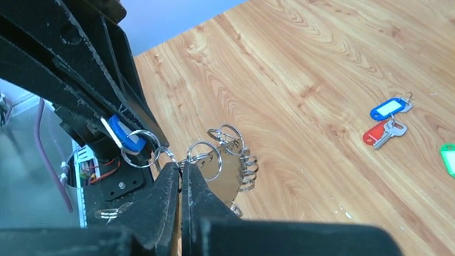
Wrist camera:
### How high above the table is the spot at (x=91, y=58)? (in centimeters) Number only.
32.8

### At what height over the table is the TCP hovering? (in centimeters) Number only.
28.2

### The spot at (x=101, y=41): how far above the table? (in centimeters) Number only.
31.8

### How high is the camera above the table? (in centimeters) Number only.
40.0

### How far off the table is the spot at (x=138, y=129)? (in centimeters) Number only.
28.7

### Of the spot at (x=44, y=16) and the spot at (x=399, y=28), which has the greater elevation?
spot at (x=44, y=16)

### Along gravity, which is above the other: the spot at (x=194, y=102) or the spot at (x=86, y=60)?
spot at (x=86, y=60)

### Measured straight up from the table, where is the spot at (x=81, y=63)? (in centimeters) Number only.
32.9

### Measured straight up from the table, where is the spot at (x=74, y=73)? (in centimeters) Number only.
32.6

